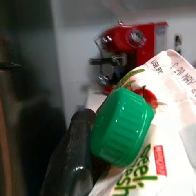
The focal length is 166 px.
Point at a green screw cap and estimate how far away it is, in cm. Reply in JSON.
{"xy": [121, 121], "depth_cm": 6.1}
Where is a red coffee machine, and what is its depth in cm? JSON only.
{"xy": [133, 40], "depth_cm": 61.9}
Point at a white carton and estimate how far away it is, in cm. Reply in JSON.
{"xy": [174, 122], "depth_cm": 6.5}
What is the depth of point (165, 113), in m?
0.068
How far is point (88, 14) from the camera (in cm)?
82.1
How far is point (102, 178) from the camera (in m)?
0.064
